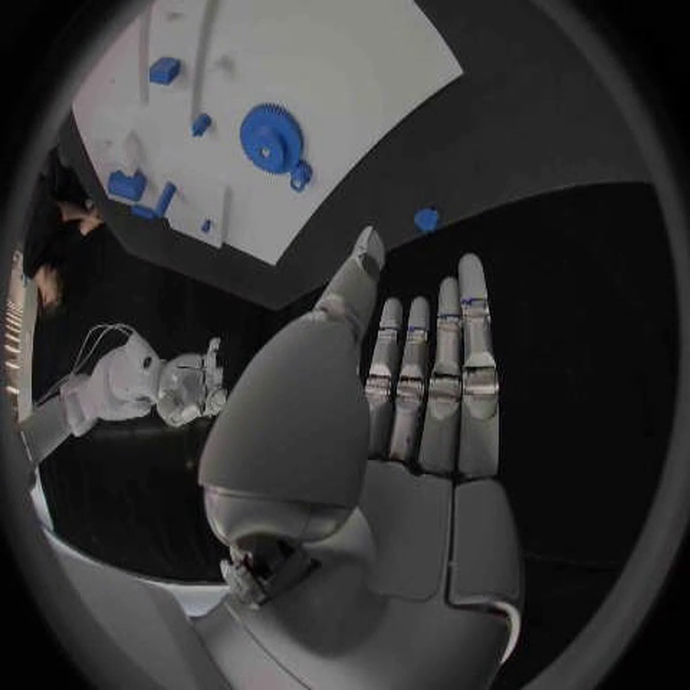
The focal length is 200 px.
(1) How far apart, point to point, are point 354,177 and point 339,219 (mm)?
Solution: Around 69 millimetres, point to point.
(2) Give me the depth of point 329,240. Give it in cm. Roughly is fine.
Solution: Around 30 centimetres.
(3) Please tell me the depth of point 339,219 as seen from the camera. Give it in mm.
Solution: Depth: 253 millimetres.
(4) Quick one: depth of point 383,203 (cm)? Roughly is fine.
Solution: Its depth is about 21 centimetres.
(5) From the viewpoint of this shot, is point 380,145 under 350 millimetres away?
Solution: yep
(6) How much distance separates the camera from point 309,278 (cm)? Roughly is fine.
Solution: 44 centimetres from the camera.
